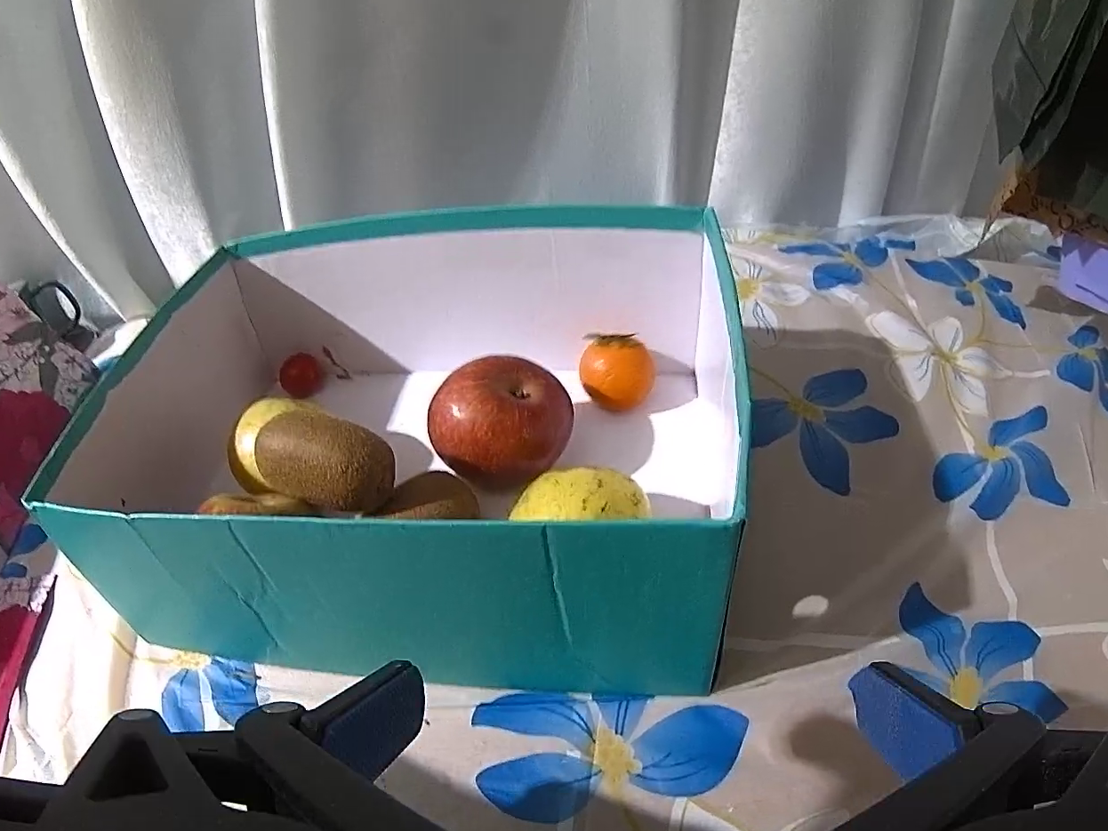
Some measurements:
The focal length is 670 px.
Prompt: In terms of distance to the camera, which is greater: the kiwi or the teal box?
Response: the kiwi

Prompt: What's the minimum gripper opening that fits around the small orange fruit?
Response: ~4.2 cm

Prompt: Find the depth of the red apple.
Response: ~29.2 cm

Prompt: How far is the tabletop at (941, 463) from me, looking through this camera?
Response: ~34.4 cm

